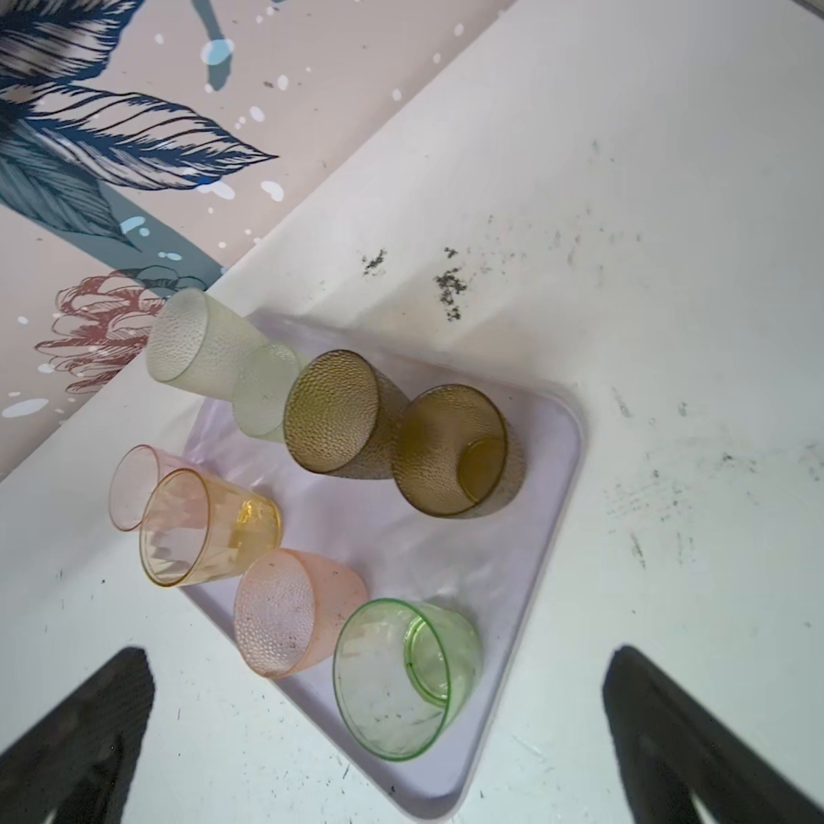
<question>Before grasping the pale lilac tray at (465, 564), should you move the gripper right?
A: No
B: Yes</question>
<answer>B: Yes</answer>
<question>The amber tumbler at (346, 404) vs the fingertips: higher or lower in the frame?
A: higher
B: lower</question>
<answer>A: higher</answer>
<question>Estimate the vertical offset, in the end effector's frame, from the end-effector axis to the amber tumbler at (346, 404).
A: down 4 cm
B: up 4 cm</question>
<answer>A: down 4 cm</answer>
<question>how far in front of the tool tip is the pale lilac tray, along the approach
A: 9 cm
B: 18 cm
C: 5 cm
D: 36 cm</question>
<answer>B: 18 cm</answer>
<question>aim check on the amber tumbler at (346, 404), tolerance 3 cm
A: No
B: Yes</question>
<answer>A: No</answer>
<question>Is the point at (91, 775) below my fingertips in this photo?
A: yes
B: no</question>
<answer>A: yes</answer>
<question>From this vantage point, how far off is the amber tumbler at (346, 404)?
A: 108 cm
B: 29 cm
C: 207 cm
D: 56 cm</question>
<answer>B: 29 cm</answer>
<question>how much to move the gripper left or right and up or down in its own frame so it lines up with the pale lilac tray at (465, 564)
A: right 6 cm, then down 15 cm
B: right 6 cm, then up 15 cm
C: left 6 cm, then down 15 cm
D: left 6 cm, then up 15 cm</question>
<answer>A: right 6 cm, then down 15 cm</answer>
